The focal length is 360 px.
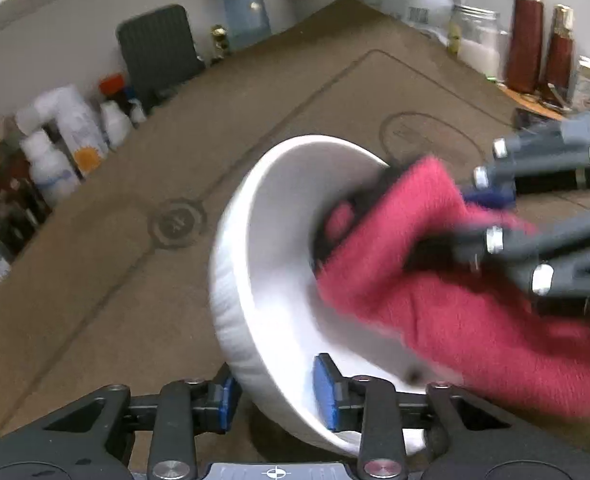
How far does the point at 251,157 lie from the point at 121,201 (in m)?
0.11

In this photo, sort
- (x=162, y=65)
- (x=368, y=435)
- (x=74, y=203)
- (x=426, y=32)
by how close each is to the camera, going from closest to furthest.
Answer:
(x=368, y=435) → (x=74, y=203) → (x=162, y=65) → (x=426, y=32)

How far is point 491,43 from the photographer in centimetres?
39.4

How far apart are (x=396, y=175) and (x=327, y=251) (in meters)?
0.04

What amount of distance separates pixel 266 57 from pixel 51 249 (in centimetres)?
27.7

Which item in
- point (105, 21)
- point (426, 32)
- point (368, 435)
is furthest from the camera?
point (426, 32)

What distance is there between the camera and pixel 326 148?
145 mm

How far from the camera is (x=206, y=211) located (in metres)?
0.26

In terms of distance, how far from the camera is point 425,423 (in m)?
0.09

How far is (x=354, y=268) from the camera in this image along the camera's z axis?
14.6 cm

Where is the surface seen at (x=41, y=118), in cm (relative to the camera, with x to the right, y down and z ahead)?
(-24.2, -12.7, 27.0)

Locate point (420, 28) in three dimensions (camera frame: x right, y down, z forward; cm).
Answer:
(18.3, -31.0, 43.2)

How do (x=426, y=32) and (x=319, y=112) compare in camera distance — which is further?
(x=426, y=32)

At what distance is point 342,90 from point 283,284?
0.854ft

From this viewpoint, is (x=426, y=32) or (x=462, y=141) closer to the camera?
(x=462, y=141)

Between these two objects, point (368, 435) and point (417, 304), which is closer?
point (368, 435)

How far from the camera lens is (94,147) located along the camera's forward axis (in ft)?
1.04

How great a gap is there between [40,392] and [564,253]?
0.28 metres

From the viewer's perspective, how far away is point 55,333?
195 mm

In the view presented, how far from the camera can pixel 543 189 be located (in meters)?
0.14

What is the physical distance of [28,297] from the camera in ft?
0.68

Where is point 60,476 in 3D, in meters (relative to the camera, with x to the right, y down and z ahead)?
(-0.044, 0.043, 0.045)

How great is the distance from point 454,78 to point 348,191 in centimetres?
34.0
